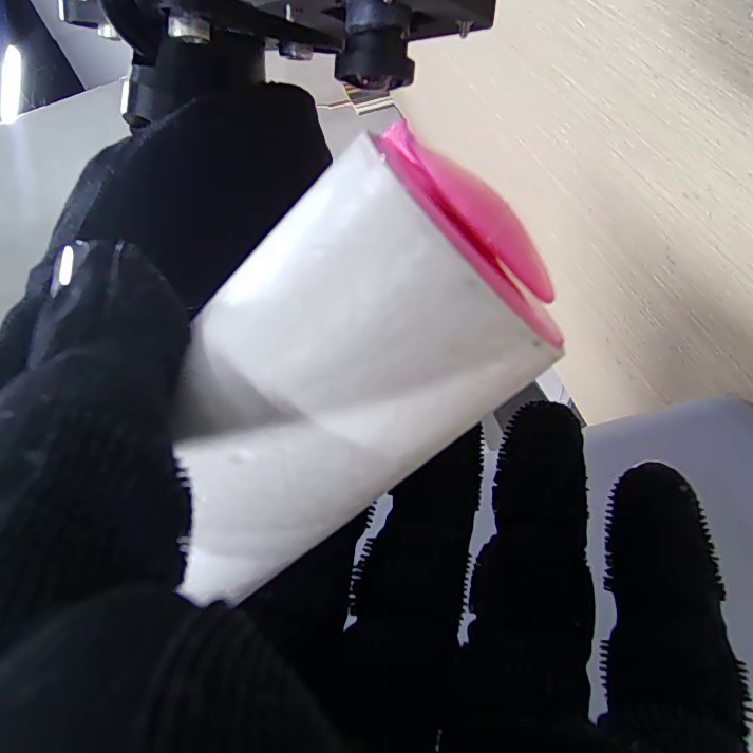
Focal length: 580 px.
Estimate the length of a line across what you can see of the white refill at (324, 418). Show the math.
Actual size ~ 4.4 cm
Edges: (215, 297), (388, 488)
Size in the image = sqrt((388 - 215)**2 + (488 - 297)**2) = 258 px
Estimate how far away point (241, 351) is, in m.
0.094
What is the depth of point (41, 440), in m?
0.064
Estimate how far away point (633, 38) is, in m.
0.284
